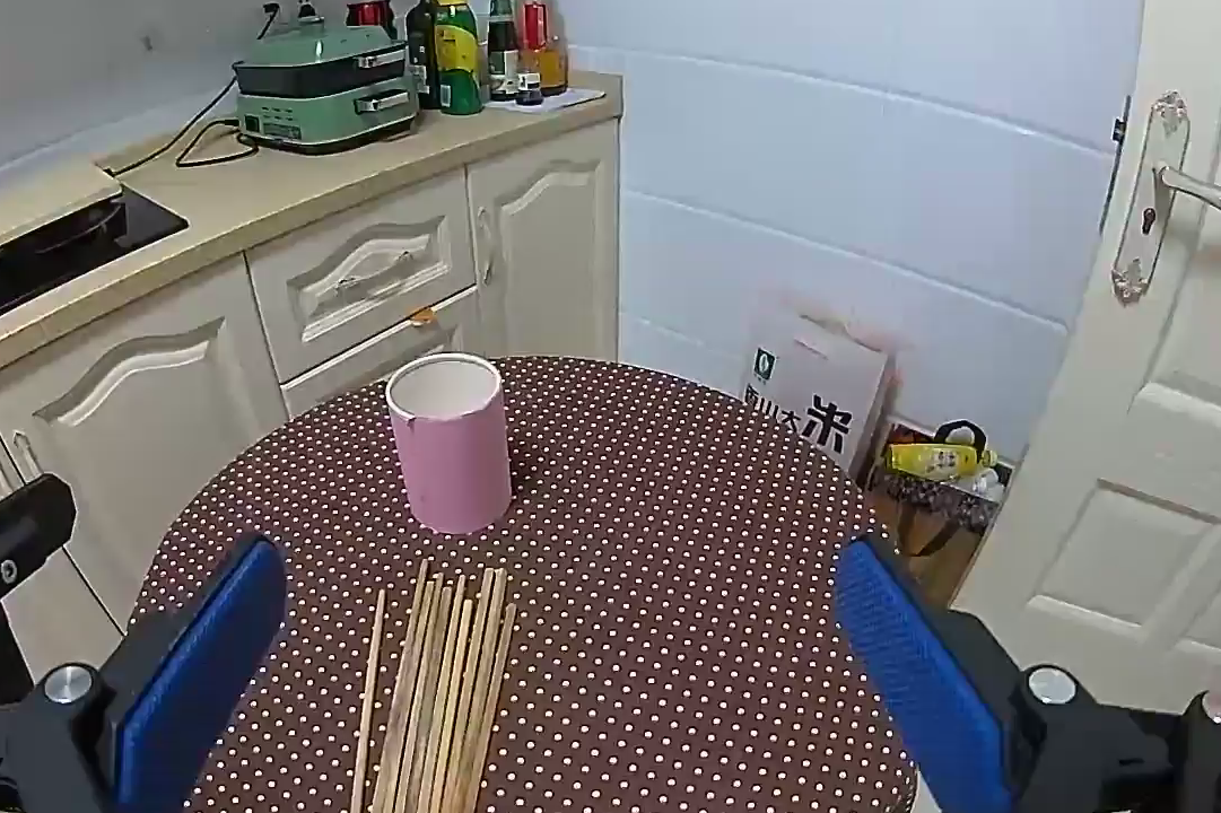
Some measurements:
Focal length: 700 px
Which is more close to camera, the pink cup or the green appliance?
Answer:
The pink cup
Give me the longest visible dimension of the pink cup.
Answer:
13.2 centimeters
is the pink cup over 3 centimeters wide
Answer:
Yes
